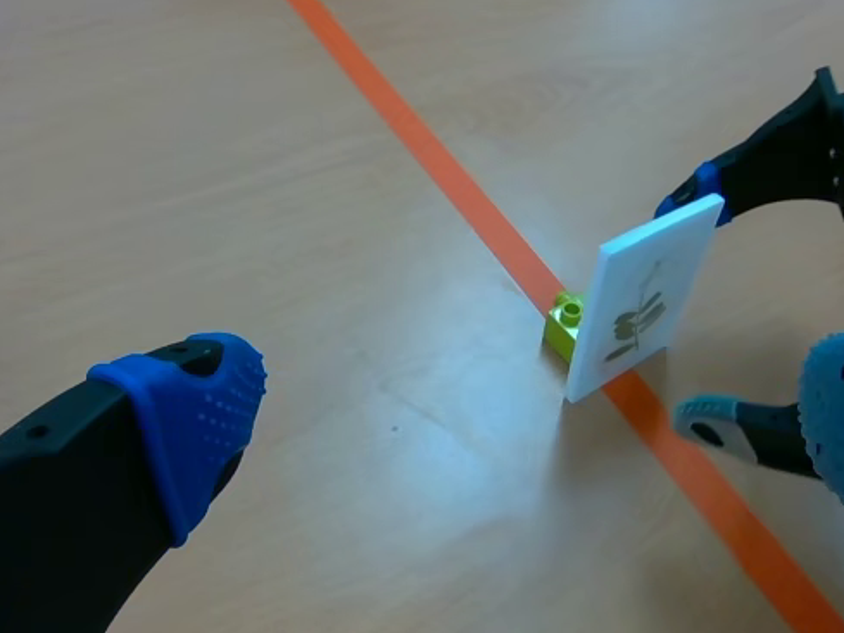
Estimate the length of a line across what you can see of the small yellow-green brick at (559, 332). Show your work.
Actual span ≈ 3.0 cm
Endpoints: (554, 356), (569, 293)
Span in the image = √((569 − 554)² + (356 − 293)²) = 65 px
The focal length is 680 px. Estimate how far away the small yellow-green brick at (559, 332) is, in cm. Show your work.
Distance = focal length × actual span / span in the image = 680 × 3.0 / 65 = 31.4 cm
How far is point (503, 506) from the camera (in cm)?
27.3
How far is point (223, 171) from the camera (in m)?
0.363
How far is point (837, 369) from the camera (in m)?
0.097
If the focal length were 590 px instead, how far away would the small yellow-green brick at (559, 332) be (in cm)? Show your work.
Distance = focal length × actual span / span in the image = 590 × 3.0 / 65 = 27.2 cm
